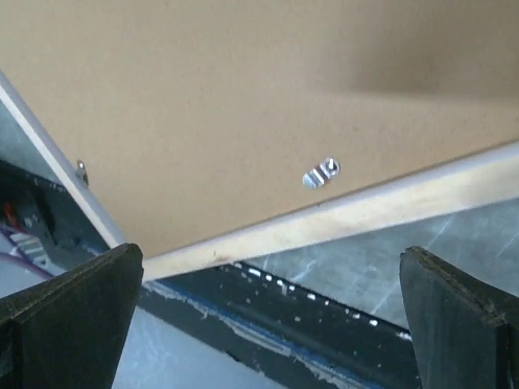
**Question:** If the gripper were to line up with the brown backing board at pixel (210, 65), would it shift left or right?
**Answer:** left

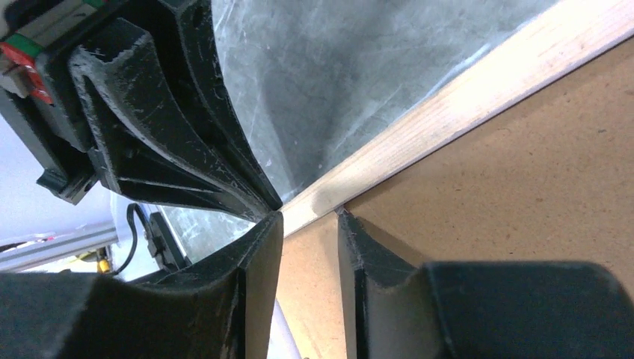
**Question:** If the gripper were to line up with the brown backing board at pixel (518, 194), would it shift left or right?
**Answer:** right

